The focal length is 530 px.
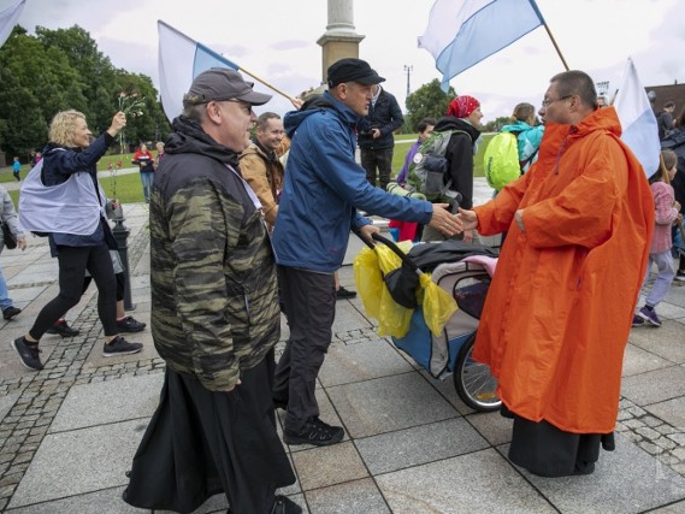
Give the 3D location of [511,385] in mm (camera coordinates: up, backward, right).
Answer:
(-637, -2612, 834)

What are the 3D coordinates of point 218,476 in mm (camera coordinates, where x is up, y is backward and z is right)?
(-1048, -2567, -593)

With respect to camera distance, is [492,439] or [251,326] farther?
[492,439]

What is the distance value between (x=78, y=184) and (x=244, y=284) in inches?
118

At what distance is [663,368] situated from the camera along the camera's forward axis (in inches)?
158

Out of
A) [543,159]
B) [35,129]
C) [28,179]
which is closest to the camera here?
[543,159]

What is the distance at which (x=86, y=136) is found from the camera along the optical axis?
433cm

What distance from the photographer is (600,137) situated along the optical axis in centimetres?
248

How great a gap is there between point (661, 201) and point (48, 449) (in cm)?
539

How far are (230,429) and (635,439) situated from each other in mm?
2388

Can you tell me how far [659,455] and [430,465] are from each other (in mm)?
1289

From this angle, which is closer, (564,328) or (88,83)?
(564,328)

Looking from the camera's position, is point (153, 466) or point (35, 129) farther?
point (35, 129)

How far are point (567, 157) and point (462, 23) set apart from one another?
2.73 meters

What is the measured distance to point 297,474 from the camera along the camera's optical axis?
2.91 meters

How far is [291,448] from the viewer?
3158 millimetres

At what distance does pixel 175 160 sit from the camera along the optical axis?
2.02 metres

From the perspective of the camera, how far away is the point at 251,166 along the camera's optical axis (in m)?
4.41

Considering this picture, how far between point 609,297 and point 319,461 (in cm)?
178

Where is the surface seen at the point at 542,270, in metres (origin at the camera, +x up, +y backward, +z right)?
(-0.06, -2.56, 0.97)

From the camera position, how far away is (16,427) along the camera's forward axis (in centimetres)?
356

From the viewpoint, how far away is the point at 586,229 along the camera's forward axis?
2.43 meters

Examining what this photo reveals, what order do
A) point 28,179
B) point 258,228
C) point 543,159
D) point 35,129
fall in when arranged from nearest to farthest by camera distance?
point 258,228 → point 543,159 → point 28,179 → point 35,129
